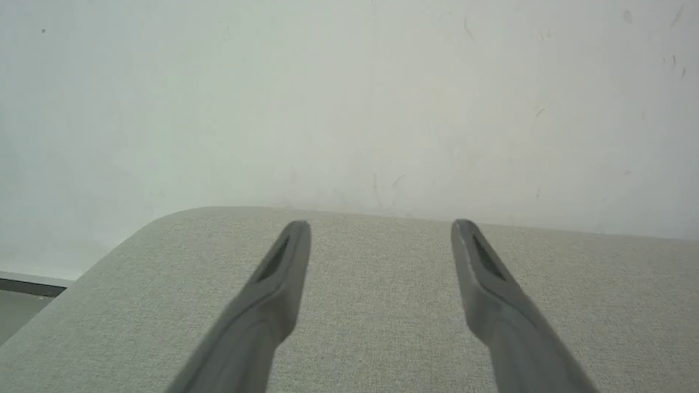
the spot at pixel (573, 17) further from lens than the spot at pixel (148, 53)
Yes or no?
no

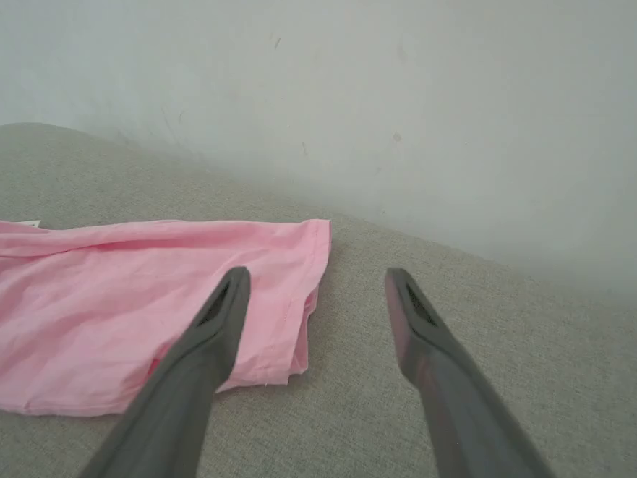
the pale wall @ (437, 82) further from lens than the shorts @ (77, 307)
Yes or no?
yes

